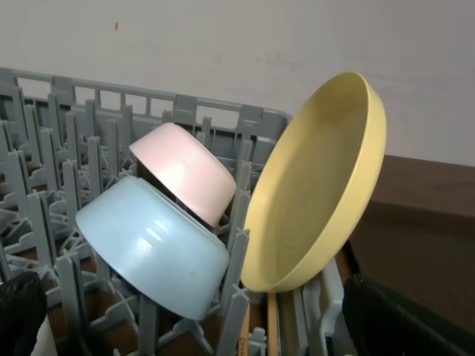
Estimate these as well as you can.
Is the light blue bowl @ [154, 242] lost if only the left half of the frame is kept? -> No.
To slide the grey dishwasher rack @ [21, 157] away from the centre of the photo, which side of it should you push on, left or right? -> Right.
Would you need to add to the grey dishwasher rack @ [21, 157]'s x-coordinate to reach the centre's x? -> Yes.
